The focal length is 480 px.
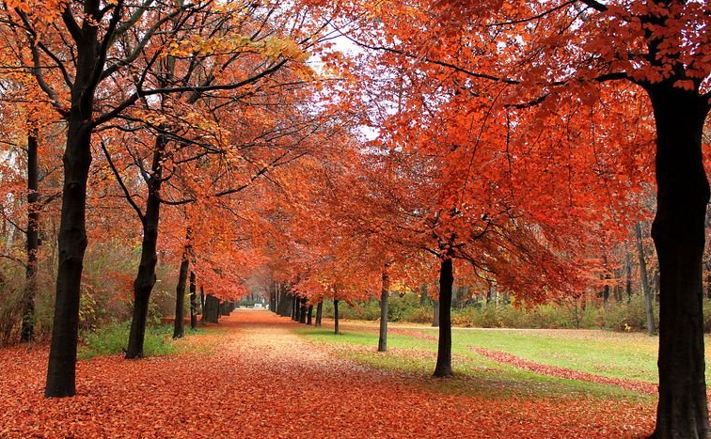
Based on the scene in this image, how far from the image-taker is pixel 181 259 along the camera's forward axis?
1994 centimetres

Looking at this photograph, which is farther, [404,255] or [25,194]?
[25,194]

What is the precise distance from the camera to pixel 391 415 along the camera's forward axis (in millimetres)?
7258

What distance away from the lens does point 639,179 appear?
749cm

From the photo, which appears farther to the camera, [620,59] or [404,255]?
[404,255]

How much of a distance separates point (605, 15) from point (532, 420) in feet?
18.0

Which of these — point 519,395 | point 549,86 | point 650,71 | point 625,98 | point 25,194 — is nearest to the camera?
point 650,71

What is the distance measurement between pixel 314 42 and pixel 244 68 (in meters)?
5.48

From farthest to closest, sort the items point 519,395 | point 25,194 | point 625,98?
point 25,194
point 519,395
point 625,98

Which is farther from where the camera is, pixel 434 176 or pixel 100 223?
pixel 100 223

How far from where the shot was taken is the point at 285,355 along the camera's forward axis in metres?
14.8

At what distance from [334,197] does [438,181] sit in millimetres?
2714

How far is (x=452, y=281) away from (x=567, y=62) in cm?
686

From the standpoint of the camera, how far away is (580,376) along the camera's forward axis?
13663 mm

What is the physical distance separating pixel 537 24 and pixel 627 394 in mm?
7758

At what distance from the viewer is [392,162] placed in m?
10.9

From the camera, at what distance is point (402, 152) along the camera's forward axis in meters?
11.2

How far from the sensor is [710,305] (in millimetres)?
29186

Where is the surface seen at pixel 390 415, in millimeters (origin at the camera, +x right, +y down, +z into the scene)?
(532, 2988, 7257)

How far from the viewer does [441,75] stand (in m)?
7.28

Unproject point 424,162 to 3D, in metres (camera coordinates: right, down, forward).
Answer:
(1.60, -1.34, 11.15)

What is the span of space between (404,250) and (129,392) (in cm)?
625

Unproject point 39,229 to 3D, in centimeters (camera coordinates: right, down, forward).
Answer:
(-1071, 35, 1584)
